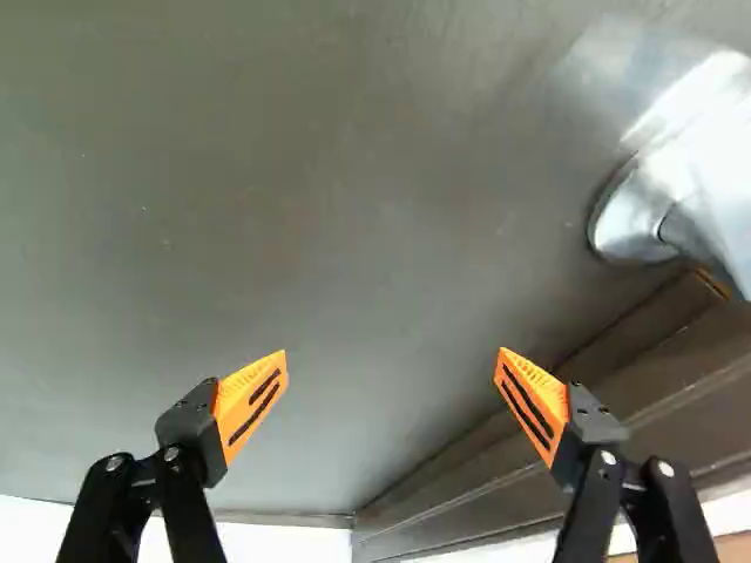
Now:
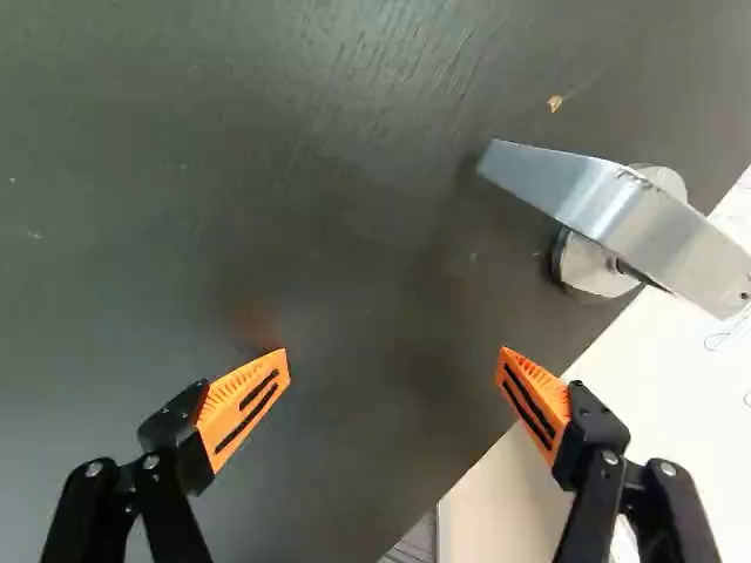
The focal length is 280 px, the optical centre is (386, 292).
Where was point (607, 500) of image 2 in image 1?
on the gripper
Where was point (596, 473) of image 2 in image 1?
on the gripper
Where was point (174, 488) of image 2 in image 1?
on the gripper
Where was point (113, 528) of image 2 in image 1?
on the gripper
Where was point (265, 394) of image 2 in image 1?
on the gripper
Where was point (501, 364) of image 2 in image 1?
on the gripper
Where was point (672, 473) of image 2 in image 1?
on the gripper
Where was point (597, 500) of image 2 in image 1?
on the gripper
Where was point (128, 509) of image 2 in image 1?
on the gripper
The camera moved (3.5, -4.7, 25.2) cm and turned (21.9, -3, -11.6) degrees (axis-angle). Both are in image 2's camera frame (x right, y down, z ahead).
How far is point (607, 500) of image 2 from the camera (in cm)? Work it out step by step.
Same point in image 1: it moves with the camera, so can't triangulate
Depth ~ 8.9 cm
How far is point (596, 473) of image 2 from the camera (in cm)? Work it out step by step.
Same point in image 1: it moves with the camera, so can't triangulate
Depth ~ 9.8 cm
